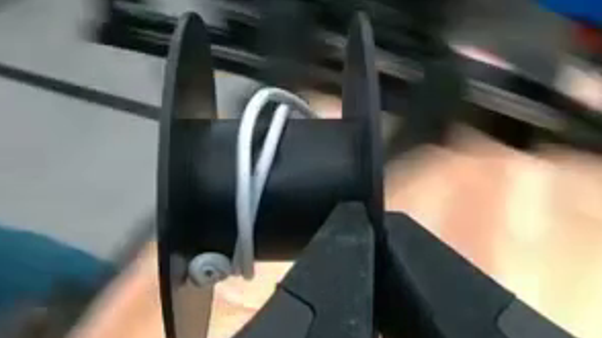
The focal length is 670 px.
**what depth is the spot at (x=74, y=103) at**
210.4 cm

**what depth is the spot at (x=113, y=54) at**
236.6 cm

**what depth is the spot at (x=408, y=37) at**
28.4 cm

**what depth is the spot at (x=76, y=17) at**
260.1 cm

**what depth is the spot at (x=308, y=130) at**
12.9 cm

